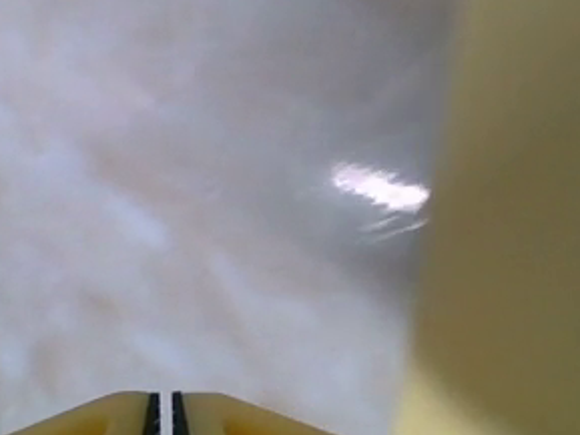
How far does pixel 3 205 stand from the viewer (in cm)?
16.2

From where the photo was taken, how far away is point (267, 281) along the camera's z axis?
0.12 meters

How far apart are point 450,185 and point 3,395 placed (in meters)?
0.13

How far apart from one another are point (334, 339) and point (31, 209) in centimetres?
7.1

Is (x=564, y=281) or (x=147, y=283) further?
(x=147, y=283)

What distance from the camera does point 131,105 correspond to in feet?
0.43

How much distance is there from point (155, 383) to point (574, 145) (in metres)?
0.09

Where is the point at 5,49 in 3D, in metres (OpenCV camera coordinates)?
(-0.055, -0.033, 0.145)

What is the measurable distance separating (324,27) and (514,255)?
0.04 metres

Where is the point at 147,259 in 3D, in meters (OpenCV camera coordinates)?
(-0.025, 0.007, 0.140)

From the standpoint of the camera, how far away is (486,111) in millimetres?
96

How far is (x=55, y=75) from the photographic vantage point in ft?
0.46

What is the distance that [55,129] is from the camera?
0.472 feet

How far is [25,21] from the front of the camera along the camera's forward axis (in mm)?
139

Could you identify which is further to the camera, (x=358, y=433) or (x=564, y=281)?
(x=358, y=433)

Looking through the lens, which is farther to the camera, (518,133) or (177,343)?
(177,343)

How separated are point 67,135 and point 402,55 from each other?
2.74 inches

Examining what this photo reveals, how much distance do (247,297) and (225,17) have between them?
4.5 centimetres

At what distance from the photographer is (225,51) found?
0.12 metres

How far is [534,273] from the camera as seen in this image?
0.10m

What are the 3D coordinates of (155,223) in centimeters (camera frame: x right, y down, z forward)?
(-2.3, 0.1, 13.6)
